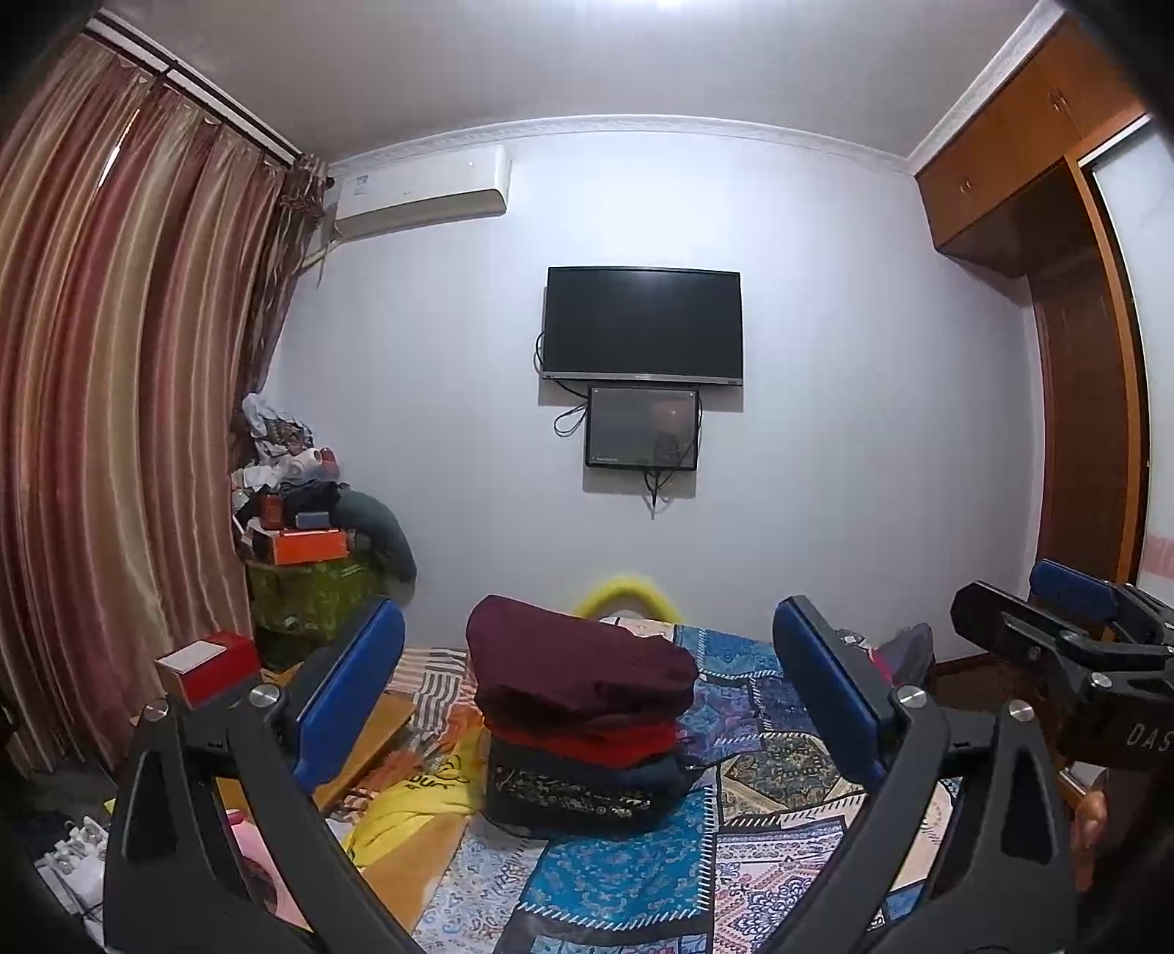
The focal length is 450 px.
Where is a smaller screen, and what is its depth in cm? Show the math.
Location: (643, 428)
Edge pixels: (585, 429), (699, 434)
Size in the image = sqrt((699 - 585)^2 + (434 - 429)^2) = 114 px
Actual size: about 39.4 cm
Depth = focal length * actual size / size in the image = 450 * 39.4 / 114 = 155.5 cm
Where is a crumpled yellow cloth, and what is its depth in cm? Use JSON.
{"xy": [419, 800], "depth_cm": 44.4}
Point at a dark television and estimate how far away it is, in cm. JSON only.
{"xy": [643, 323], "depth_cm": 152.4}
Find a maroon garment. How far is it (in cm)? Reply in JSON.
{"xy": [580, 665], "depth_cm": 47.0}
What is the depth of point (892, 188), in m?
1.45
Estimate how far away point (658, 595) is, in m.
1.62
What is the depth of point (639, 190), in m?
1.55
